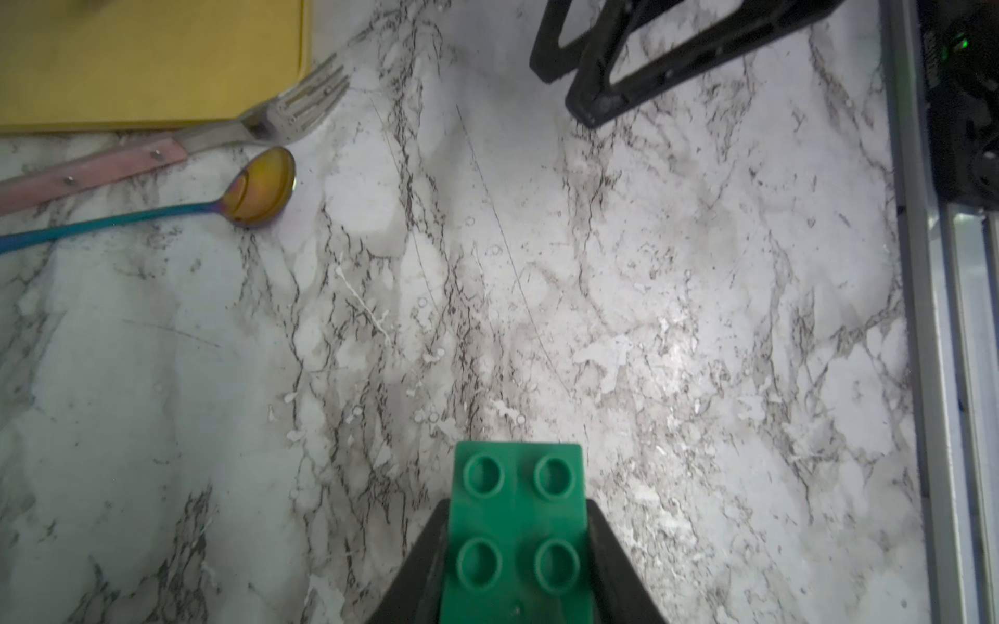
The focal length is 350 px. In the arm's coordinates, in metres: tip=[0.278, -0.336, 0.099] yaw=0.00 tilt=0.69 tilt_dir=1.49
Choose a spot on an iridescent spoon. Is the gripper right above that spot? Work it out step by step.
Iridescent spoon: at (258, 193)
Spot straight below the gripper: (510, 515)
Error right in the picture: about -0.126 m
Error up in the picture: about 0.127 m
Picture right, in the arm's axes = (cos(yaw), sin(yaw)) = (cos(0.00), sin(0.00)) = (1.000, 0.000)
Picture up, in the arm's axes = (-sin(yaw), cos(yaw)) = (0.000, 1.000)
Move = error right * picture right + error up * picture up = -0.126 * (1.000, 0.000) + 0.127 * (0.000, 1.000) = (-0.126, 0.127) m
Goal = tip + move = (0.278, -0.336) + (-0.126, 0.127) = (0.152, -0.209) m
Length of the move = sqrt((-0.126)^2 + 0.127^2) = 0.179 m
Lined up (within 0.02 m)? 0.179 >= 0.02, so no
